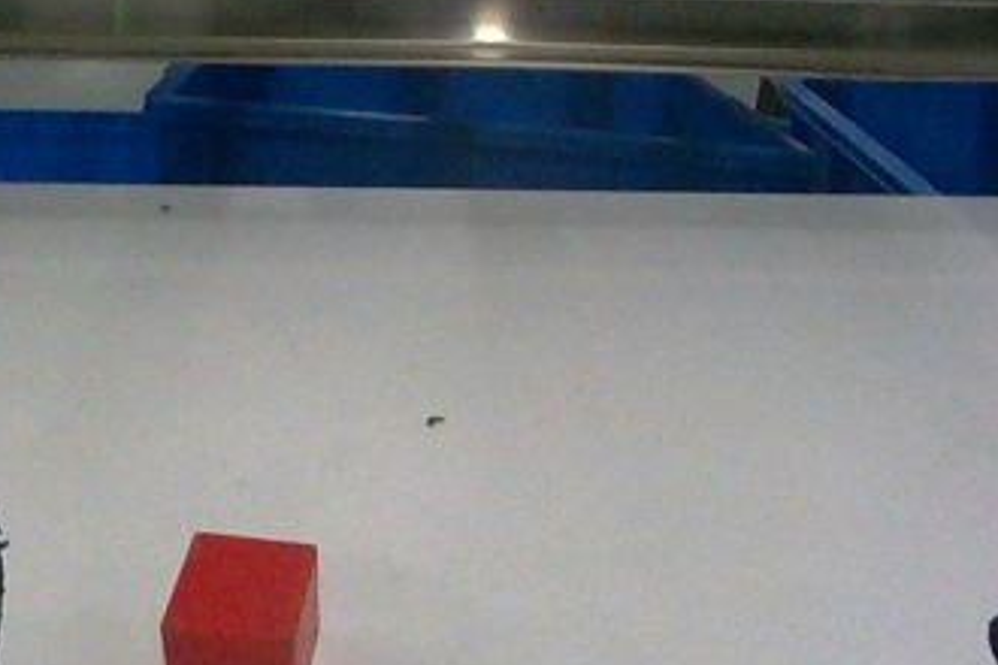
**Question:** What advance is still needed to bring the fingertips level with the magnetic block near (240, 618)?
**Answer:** 15.0 cm

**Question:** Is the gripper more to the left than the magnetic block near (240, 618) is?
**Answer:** no

